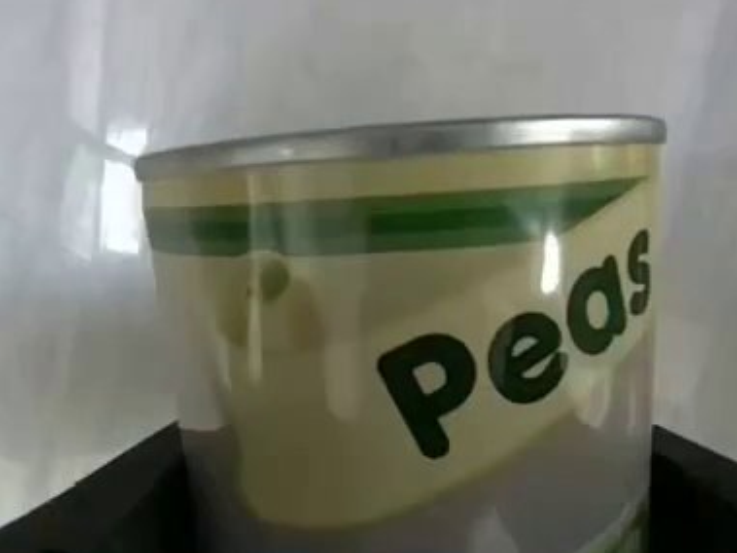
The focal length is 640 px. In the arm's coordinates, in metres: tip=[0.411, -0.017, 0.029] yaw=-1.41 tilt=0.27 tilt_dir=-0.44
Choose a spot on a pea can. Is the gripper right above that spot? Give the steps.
Pea can: at (421, 378)
Spot straight below the gripper: (427, 445)
Error right in the image: about -0.011 m
Error up in the image: about 0.020 m
Image right, in the arm's axes = (cos(yaw), sin(yaw)) = (cos(-1.41), sin(-1.41)) = (0.160, -0.987)
Image up, in the arm's axes = (-sin(yaw), cos(yaw)) = (0.987, 0.160)
Move = error right * image right + error up * image up = -0.011 * (0.160, -0.987) + 0.020 * (0.987, 0.160) = (0.018, 0.014) m
New position = tip + move = (0.411, -0.017) + (0.018, 0.014) = (0.429, -0.003) m
Distance to move = sqrt(0.018^2 + 0.014^2) = 0.023 m
Lined up (within 0.02 m)? 0.023 >= 0.02, so no
